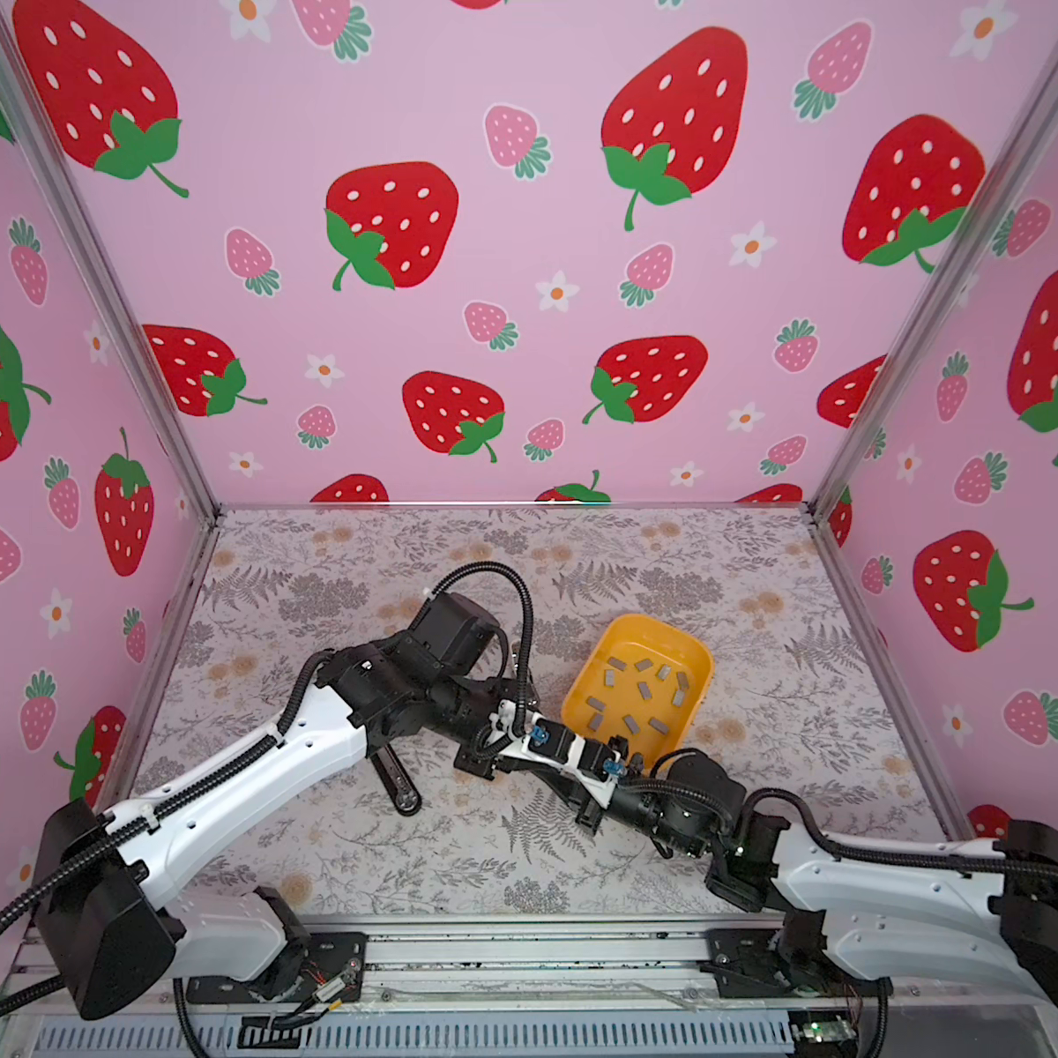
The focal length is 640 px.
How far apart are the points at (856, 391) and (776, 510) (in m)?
0.259
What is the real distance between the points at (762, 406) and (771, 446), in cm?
10.0
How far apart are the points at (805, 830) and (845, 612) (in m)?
0.624
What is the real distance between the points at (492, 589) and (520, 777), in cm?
33.4
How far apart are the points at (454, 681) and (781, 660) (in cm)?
64.7
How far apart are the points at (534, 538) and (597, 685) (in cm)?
32.6
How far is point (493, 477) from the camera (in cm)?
122.0
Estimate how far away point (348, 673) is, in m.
0.537
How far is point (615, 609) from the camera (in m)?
1.094
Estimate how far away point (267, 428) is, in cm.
113.2
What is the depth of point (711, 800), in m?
0.515
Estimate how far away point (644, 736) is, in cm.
94.4
